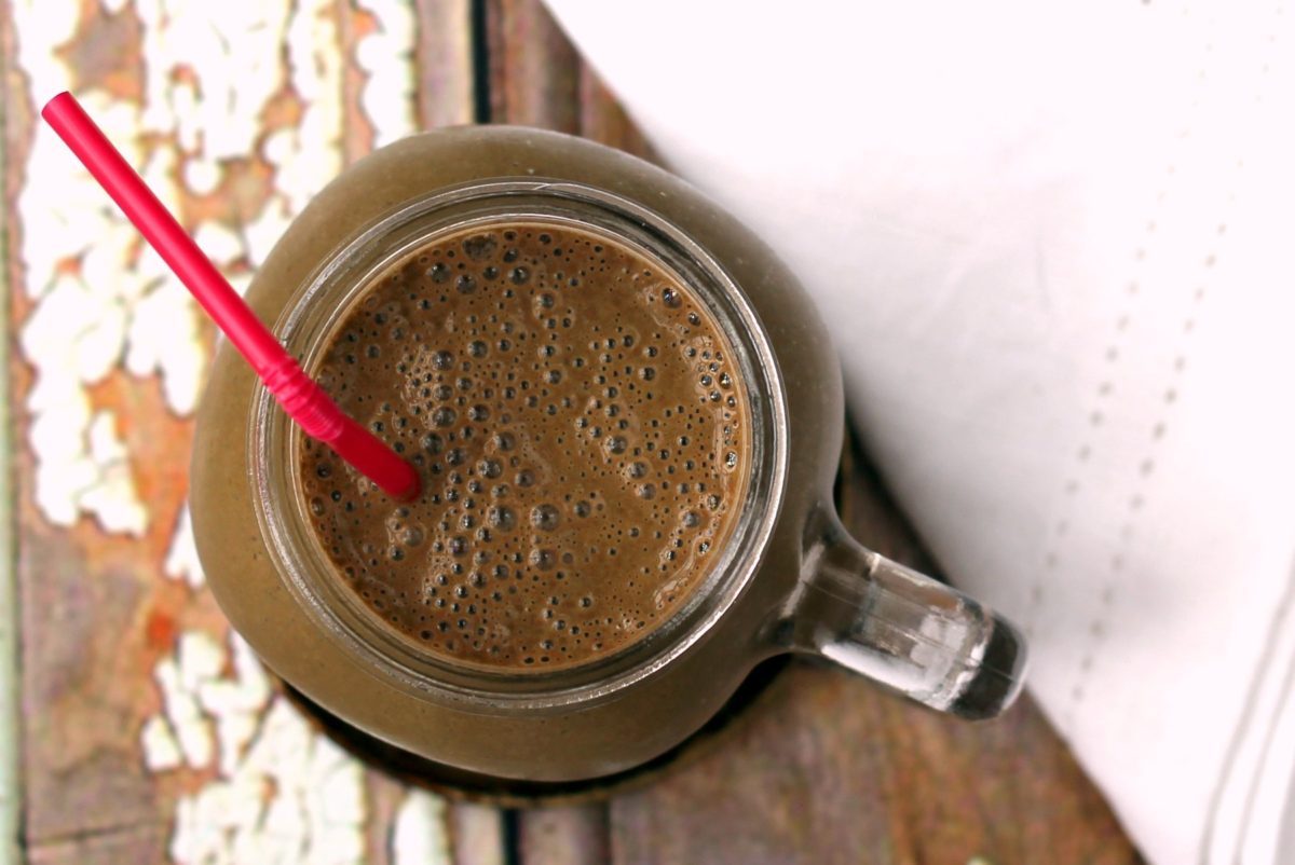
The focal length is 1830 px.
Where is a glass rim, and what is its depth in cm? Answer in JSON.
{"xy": [332, 305], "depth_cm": 24.2}
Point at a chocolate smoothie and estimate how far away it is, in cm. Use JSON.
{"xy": [531, 447], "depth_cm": 24.6}
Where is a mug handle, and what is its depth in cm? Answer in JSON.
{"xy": [901, 627], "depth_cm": 24.8}
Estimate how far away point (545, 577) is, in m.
0.246
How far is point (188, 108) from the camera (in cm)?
31.6
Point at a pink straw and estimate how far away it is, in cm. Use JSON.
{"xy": [227, 307], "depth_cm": 22.2}
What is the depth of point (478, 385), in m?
0.246
